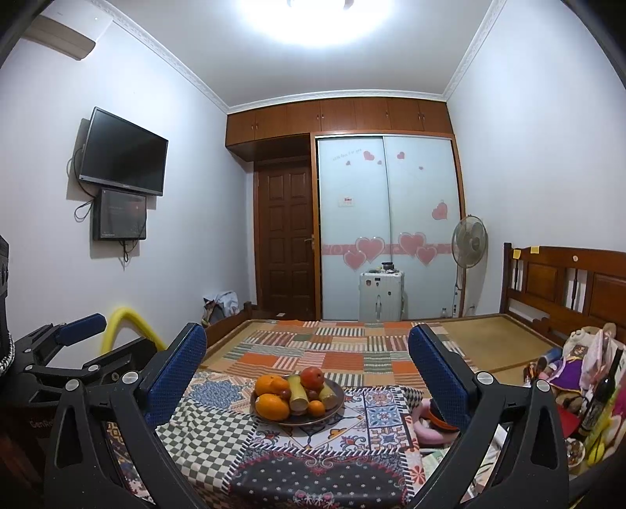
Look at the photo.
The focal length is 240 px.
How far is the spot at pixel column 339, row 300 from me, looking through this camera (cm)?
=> 237 cm
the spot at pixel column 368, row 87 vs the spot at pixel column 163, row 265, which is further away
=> the spot at pixel column 368, row 87
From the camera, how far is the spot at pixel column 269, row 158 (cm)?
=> 300 cm
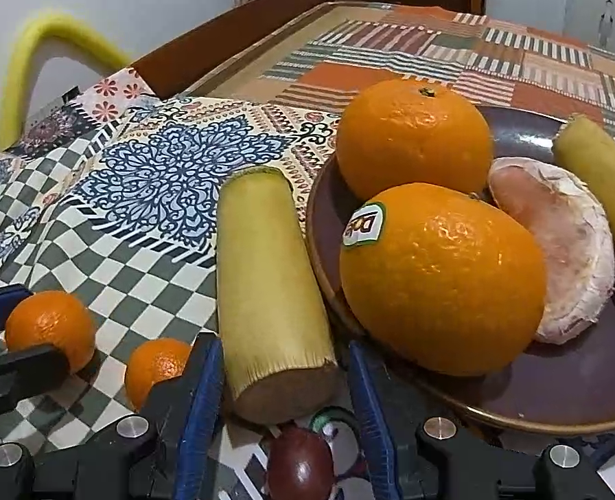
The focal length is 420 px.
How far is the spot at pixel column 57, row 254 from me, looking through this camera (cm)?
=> 19 cm
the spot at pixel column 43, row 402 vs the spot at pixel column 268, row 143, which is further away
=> the spot at pixel column 268, row 143
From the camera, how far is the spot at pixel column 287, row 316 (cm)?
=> 13 cm
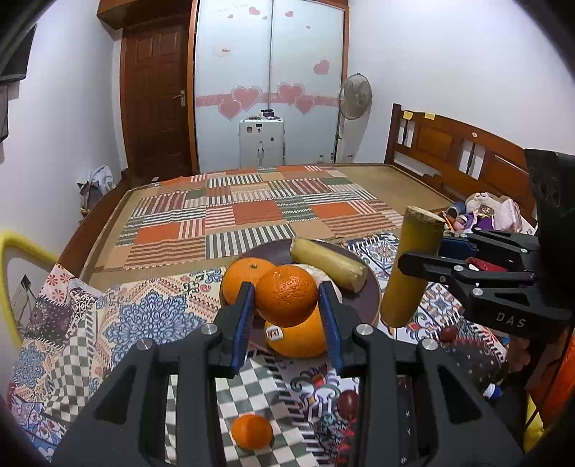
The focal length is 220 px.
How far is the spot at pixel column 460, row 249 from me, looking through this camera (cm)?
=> 14 cm
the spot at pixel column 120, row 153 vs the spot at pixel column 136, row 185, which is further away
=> the spot at pixel column 136, row 185
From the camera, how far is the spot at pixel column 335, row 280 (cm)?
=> 26 cm
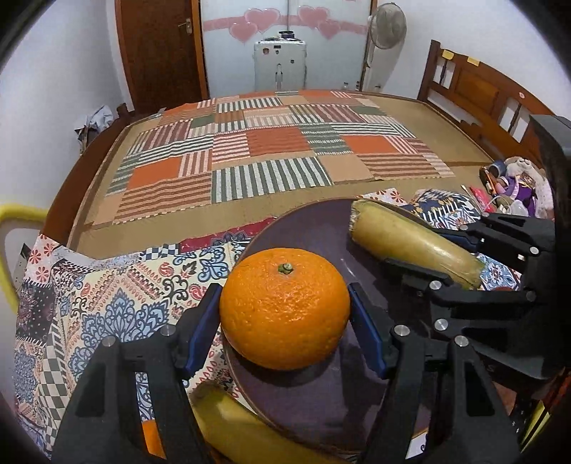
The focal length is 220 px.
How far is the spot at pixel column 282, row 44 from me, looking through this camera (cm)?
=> 107 cm
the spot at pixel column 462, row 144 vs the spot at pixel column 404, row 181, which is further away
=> the spot at pixel column 462, row 144
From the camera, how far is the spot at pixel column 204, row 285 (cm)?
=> 16 cm
